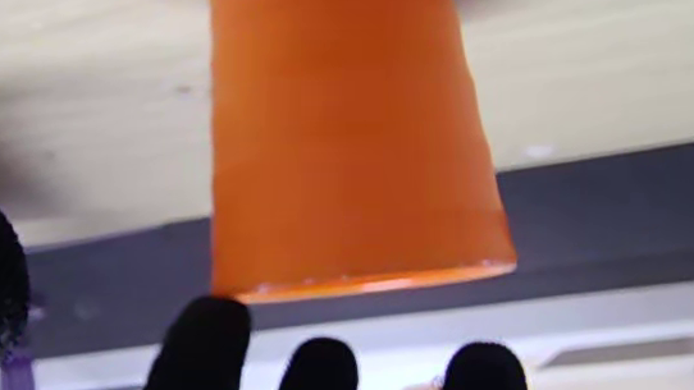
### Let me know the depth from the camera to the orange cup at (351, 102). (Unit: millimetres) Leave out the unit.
135

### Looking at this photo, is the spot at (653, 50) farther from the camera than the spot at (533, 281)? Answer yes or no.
No

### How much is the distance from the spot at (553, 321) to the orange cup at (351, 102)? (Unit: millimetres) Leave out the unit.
415

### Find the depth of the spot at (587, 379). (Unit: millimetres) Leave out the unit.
501

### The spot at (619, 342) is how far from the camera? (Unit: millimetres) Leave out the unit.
500

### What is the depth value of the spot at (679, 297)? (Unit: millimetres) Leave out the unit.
503

